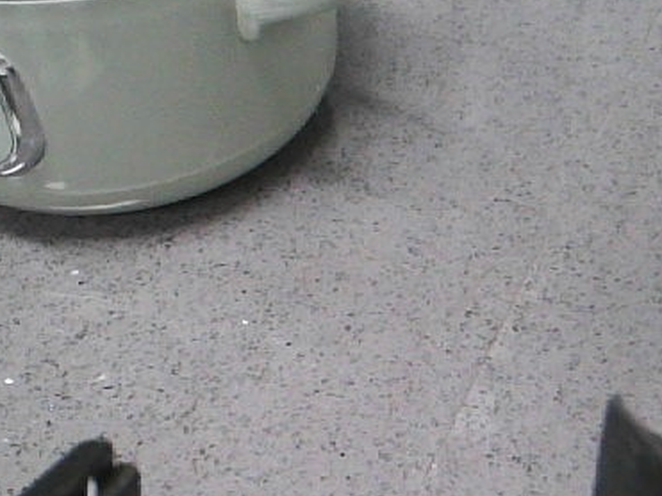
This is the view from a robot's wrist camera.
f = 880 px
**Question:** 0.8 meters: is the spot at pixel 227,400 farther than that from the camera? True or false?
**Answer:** false

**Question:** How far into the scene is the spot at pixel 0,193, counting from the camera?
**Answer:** Around 40.6 centimeters.

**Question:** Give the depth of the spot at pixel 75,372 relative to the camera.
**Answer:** Estimated at 38.1 centimeters.

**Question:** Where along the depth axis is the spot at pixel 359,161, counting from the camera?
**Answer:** Depth: 47.3 centimeters.

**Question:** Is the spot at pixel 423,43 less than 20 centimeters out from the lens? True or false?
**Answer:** false

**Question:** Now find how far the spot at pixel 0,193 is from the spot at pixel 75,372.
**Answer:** approx 9.2 centimeters

